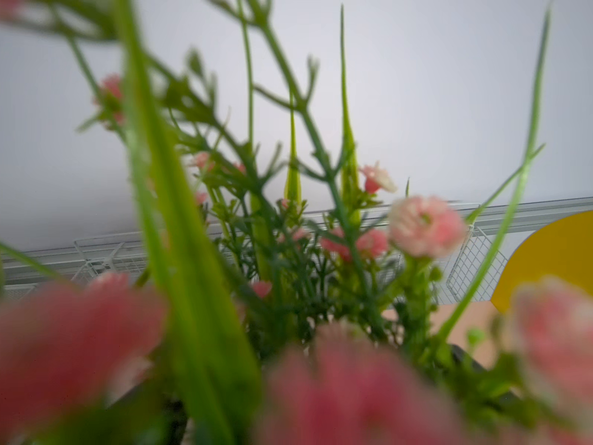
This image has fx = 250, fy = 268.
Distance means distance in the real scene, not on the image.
Length of the straight line joining the spot at [549, 253] and the spot at [189, 374]?
Answer:
~0.224 meters.
If you stretched a string from the spot at [495, 385] straight to the spot at [18, 214], how long would it be?
Answer:
~0.624 meters.
The spot at [476, 96] — depth?
Answer:
~0.345 meters.
